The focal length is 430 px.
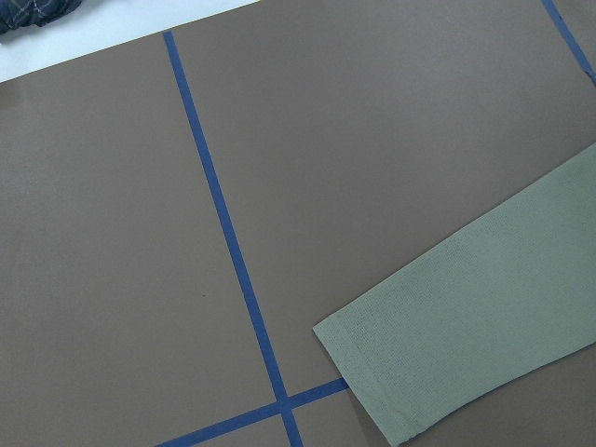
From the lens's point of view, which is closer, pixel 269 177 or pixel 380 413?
pixel 380 413

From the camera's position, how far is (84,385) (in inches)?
14.99

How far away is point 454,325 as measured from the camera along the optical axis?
1.269 feet

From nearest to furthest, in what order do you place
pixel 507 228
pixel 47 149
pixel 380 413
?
1. pixel 380 413
2. pixel 507 228
3. pixel 47 149

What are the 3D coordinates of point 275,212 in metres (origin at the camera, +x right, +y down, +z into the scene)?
(-0.022, -0.013, 0.416)

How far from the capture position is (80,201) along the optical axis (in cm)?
42.2

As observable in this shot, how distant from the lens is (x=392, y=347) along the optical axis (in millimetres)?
383

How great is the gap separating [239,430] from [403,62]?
15.33 inches

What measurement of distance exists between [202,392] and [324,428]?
0.360 feet

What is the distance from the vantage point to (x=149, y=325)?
1.287 ft

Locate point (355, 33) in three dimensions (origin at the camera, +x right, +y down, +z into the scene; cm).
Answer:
(6.1, -20.6, 46.2)

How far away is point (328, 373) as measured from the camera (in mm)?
380

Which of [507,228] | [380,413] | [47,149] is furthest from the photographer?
[47,149]

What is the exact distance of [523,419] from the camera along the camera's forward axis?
1.204 feet

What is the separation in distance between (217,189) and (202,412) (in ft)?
0.664

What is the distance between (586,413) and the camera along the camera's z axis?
0.367m

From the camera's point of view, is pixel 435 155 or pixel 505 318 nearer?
pixel 505 318

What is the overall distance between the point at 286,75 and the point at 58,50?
1.091 ft

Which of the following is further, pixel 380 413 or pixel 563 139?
pixel 563 139

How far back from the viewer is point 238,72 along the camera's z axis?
17.86 inches

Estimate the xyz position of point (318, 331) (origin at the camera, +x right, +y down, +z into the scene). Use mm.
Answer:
(17, 95, 387)

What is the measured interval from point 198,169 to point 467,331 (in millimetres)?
294

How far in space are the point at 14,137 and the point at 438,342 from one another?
46.0cm
